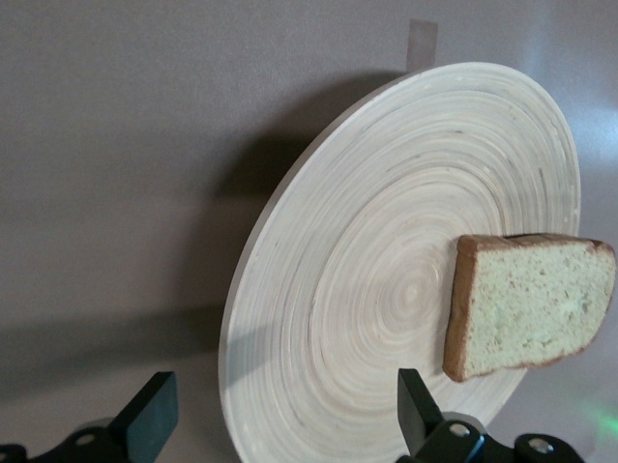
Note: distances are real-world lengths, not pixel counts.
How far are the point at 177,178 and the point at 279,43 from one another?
81 mm

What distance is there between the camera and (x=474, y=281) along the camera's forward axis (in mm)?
269

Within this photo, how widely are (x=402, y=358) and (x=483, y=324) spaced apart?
0.07 meters

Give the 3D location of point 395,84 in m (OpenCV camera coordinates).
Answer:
(0.040, -0.068, 0.173)

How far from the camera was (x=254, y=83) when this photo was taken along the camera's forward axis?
0.18 meters

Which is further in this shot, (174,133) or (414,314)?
(414,314)

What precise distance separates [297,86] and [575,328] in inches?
11.75

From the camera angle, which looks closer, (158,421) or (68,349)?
(158,421)

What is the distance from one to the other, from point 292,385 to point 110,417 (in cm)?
9.5

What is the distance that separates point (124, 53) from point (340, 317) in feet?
0.58

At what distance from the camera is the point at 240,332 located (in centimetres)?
17.2

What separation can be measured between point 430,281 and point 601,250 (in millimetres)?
145

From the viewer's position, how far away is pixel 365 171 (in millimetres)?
197

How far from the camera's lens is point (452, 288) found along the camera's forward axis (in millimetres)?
289

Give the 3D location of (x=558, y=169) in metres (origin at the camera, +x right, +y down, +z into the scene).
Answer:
(0.187, -0.046, 0.278)

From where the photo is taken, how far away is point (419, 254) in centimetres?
26.0

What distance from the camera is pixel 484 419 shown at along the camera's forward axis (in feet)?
1.04

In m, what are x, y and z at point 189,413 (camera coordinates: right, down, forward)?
(-0.069, 0.105, 0.214)

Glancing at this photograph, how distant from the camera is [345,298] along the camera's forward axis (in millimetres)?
233

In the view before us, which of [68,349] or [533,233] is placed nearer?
[68,349]

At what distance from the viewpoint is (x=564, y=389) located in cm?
51.9

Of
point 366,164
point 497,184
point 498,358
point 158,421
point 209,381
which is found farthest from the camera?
point 498,358

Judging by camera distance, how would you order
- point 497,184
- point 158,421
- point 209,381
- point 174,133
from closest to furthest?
point 158,421 → point 174,133 → point 209,381 → point 497,184
